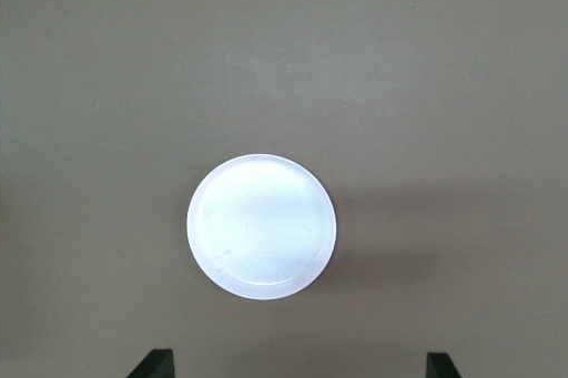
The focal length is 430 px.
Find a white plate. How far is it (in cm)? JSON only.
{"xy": [263, 224], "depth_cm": 54.6}
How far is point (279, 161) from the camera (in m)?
0.524
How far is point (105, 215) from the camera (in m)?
0.545
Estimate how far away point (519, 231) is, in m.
0.548
